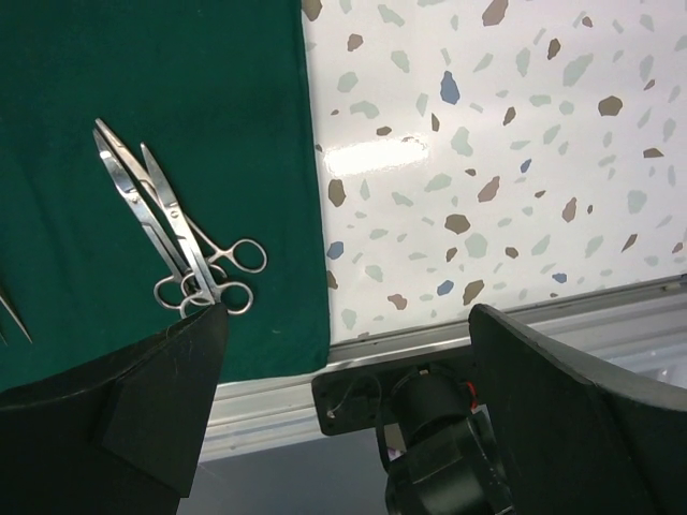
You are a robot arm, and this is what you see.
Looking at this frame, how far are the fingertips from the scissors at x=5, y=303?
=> 285 millimeters
